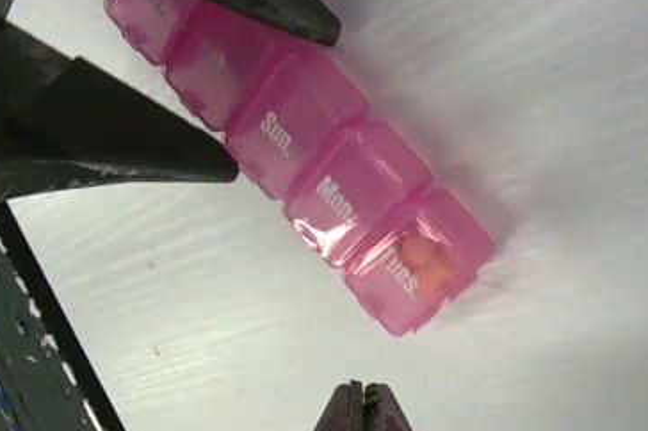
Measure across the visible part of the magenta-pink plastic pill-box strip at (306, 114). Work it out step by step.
Actual size: about 4.1 cm
Edge pixels: (244, 170), (346, 79)
Apparent size = sqrt((346 - 244)^2 + (170 - 79)^2) = 137 px
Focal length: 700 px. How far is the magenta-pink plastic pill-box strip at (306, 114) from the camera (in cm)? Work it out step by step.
Depth = focal length * actual size / apparent size = 700 * 4.1 / 137 = 20.9 cm
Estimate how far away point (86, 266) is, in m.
0.295
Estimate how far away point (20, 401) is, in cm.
34.8
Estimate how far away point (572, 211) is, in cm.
19.9
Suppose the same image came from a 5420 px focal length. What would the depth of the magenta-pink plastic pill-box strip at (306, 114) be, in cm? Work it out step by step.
Depth = focal length * actual size / apparent size = 5420 * 4.1 / 137 = 162.2 cm
